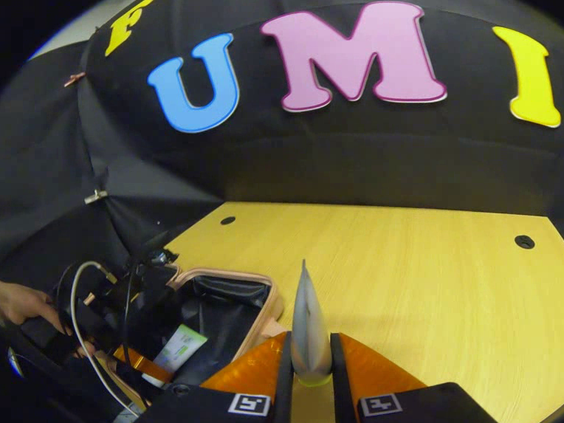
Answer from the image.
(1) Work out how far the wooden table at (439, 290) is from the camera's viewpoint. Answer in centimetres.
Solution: Approx. 32.4 centimetres
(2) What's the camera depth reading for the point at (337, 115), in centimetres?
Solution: Approx. 50.0 centimetres
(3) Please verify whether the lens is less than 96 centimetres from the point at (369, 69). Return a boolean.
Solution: True
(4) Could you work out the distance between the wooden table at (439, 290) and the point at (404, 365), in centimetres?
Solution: Approx. 16.9 centimetres
